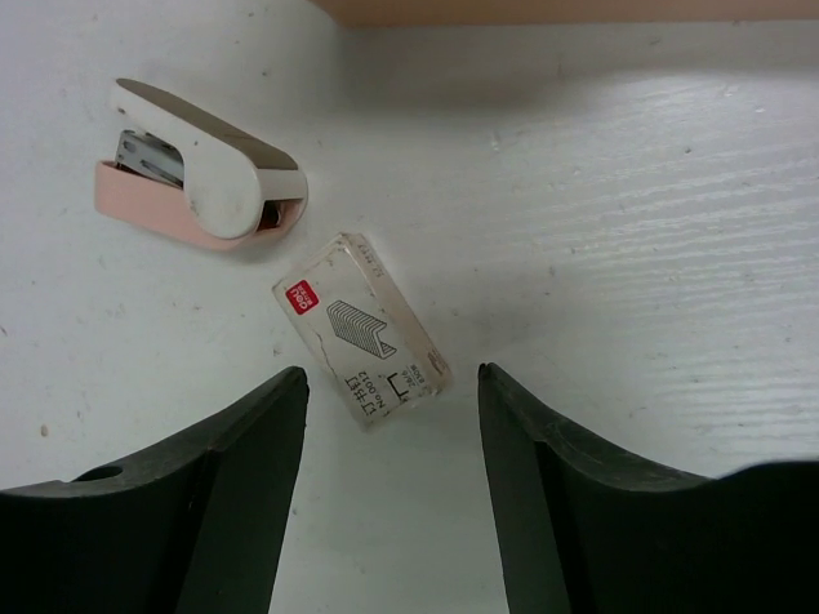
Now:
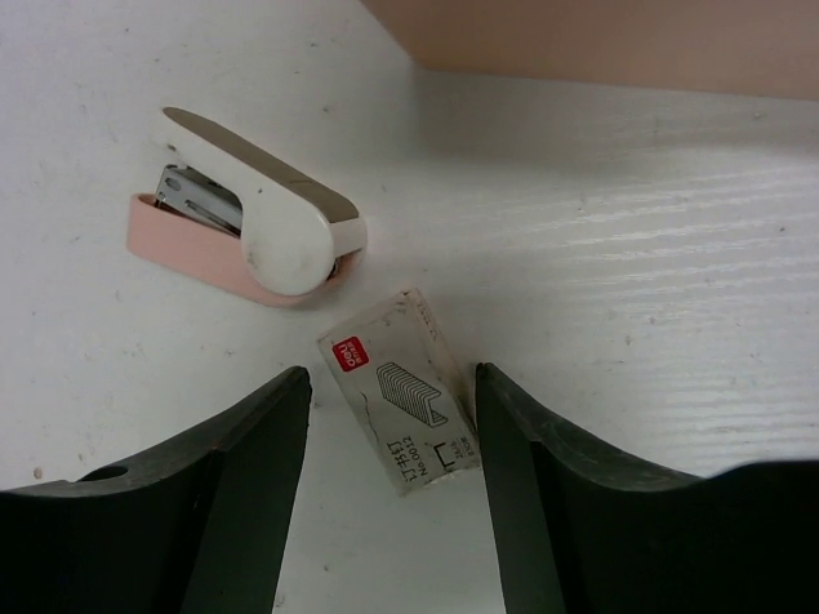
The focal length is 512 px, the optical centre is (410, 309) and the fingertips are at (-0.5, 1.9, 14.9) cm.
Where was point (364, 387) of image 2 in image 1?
[318, 327]
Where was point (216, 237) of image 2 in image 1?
[167, 192]
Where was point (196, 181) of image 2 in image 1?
[151, 144]
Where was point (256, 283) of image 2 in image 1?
[200, 229]
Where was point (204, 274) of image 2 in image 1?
[159, 226]
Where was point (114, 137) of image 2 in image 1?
[90, 115]
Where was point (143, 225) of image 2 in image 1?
[107, 186]
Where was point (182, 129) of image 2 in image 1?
[131, 95]
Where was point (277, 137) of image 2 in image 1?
[225, 103]
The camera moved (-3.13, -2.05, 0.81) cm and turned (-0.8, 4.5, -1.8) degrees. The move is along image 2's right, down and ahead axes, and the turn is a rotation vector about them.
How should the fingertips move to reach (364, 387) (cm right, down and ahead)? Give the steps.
Match in image 1: (318, 327)
Lens distortion: small
Without the rotation = (318, 327) rotated by (0.8, -4.5, 1.8) degrees = (275, 317)
Disparity in x = 275 − 364 = -89 px
Pixels from centre = 275 − 410 = -135 px
Depth = (focal length × move right − pixels from centre × move ahead) / disparity = (512 × (-3.13) − (-135) × 0.81) / (-89) = (-1602.56 − (-109.35)) / (-89) = -1493.21 / (-89) = 16.8 cm
Right of the camera = (x − centre x) × depth / focal length = (364 − 410) × 16.8 / 512 = -1.5 cm
Down from the camera = (y − centre y) × depth / focal length = (387 − 309) × 16.8 / 512 = 2.6 cm
Offset = (right, down, depth) − fingertips = (-1.5, 2.6, 16.8) − (-0.5, 1.9, 14.9) = (-1.0, 0.7, 1.9) cm
Is that point where the fingertips would close? maybe
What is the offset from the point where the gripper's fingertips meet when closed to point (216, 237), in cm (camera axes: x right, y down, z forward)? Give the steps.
Match in image 1: (167, 192)
Lens distortion: small
Without the rotation = (167, 192) rotated by (0.8, -4.5, 1.8) degrees = (119, 171)
Disparity in x = 119 − 216 = -97 px
Pixels from centre = 119 − 410 = -291 px
Depth = (focal length × move right − pixels from centre × move ahead) / disparity = (512 × (-3.13) − (-291) × 0.81) / (-97) = (-1602.56 − (-235.71)) / (-97) = -1366.85 / (-97) = 14.1 cm
Right of the camera = (x − centre x) × depth / focal length = (216 − 410) × 14.1 / 512 = -5.3 cm
Down from the camera = (y − centre y) × depth / focal length = (237 − 309) × 14.1 / 512 = -2.0 cm
Offset = (right, down, depth) − fingertips = (-5.3, -2.0, 14.1) − (-0.5, 1.9, 14.9) = (-4.8, -3.9, -0.8) cm
Is that point where the fingertips would close? no
